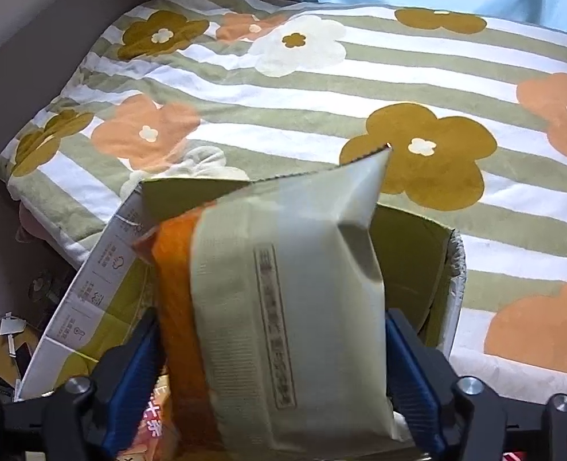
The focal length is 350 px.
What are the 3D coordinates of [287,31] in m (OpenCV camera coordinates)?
(0.015, -0.541, 0.853)

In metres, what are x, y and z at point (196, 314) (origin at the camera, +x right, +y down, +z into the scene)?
(-0.021, 0.020, 0.082)

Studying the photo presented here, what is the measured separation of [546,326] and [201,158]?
2.129ft

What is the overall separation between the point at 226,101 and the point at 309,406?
2.547 ft

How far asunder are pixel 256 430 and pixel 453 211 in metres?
0.50

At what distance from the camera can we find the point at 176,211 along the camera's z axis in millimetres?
272

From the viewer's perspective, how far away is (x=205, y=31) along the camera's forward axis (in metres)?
0.94

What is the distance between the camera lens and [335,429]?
0.258 ft

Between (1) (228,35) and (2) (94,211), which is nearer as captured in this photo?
(2) (94,211)

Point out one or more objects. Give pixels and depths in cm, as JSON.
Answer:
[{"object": "box", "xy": [98, 292], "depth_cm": 25.6}, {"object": "flowered striped quilt", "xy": [442, 74], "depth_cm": 64.6}]

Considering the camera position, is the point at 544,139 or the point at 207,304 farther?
the point at 544,139

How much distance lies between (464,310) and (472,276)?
5.7 centimetres

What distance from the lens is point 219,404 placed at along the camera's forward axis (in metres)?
0.08

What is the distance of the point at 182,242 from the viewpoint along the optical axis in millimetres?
86

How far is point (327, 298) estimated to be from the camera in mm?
78

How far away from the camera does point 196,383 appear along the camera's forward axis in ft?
0.27

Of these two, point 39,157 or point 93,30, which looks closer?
point 39,157

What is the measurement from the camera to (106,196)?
618 mm
